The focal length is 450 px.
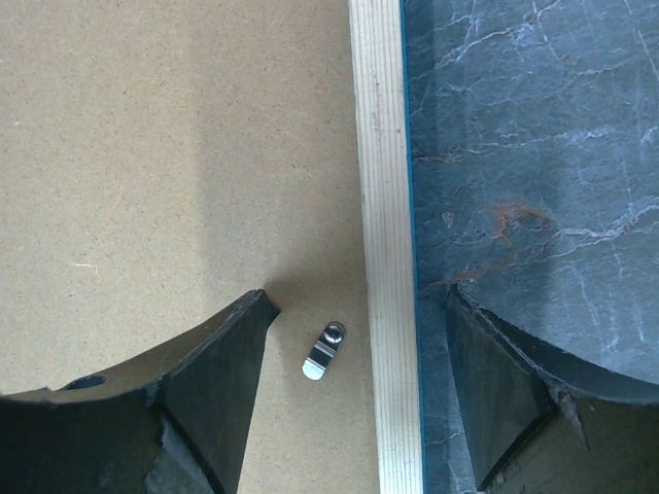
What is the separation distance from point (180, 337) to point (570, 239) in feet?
0.393

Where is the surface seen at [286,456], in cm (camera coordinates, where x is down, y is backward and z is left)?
(7.7, -16.5, 1.5)

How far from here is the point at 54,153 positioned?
0.536 ft

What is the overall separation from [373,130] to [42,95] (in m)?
0.118

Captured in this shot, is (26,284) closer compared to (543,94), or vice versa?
(543,94)

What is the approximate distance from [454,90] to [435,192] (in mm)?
33

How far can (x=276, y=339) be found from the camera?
157mm

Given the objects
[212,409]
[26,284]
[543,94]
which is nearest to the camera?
[212,409]

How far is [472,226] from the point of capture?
0.478ft

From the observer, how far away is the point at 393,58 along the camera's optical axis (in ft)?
0.411

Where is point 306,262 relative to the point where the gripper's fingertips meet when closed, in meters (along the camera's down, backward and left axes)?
(-0.012, -0.002, 0.016)

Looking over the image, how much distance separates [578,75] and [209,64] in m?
0.116

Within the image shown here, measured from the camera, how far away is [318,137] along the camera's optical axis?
14.4cm

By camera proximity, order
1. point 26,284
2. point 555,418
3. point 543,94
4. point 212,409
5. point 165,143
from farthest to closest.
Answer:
point 26,284 > point 165,143 > point 543,94 > point 212,409 > point 555,418

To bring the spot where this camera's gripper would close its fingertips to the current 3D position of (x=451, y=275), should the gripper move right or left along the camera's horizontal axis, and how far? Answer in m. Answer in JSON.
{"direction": "right", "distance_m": 0.033}

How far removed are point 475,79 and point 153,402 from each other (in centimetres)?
12.6

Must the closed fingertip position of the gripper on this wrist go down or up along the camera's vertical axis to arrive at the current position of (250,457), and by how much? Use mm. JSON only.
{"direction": "down", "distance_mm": 61}

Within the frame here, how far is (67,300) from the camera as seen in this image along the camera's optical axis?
172mm

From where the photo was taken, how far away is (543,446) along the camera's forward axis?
0.068 meters

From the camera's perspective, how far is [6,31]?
0.160 metres

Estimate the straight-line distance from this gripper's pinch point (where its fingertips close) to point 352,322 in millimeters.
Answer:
9

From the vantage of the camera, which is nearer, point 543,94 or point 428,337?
point 543,94

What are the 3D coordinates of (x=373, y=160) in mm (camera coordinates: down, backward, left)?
(-26, -131, -13)

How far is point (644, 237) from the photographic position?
134mm

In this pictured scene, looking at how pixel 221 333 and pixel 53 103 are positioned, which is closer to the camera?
pixel 221 333

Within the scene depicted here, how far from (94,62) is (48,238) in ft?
0.214

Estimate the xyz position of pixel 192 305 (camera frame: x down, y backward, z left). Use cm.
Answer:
(2.1, -16.2, 4.8)
